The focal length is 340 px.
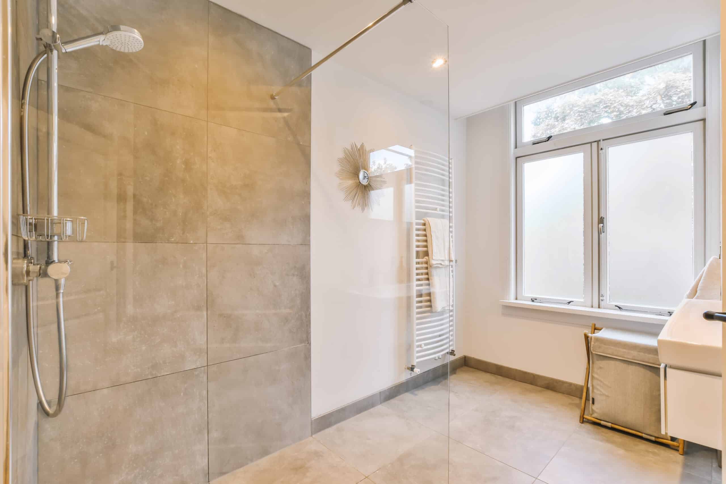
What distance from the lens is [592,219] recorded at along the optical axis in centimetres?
255

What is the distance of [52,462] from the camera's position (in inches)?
48.1

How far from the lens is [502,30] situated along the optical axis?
6.00 ft

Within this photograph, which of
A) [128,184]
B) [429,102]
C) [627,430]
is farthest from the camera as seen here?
[627,430]

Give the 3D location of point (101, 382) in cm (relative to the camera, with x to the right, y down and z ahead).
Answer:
(-103, 56, 133)

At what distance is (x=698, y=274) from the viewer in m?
2.03

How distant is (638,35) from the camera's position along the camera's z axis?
73.3 inches

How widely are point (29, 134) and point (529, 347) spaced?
3239 millimetres

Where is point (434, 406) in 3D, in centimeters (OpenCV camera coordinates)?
(36, 82, 168)

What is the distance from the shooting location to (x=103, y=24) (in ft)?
4.27

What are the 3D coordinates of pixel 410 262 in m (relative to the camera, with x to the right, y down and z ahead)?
(0.24, 0.11, 1.74)

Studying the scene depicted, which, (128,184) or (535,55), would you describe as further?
(535,55)

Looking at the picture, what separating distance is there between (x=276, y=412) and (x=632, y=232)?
8.63ft

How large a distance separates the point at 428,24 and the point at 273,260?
140 cm

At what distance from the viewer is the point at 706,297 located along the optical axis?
175 cm

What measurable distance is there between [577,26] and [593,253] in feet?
5.15

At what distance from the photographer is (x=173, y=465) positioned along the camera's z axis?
150 cm

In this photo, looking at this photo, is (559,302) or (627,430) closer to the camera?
(627,430)

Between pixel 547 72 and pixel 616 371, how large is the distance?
6.47 ft

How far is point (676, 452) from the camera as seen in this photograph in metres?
1.86

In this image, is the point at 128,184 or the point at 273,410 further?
the point at 273,410

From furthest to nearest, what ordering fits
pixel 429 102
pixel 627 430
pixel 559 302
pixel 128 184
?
pixel 559 302 > pixel 627 430 > pixel 429 102 > pixel 128 184

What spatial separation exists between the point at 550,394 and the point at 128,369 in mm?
2780
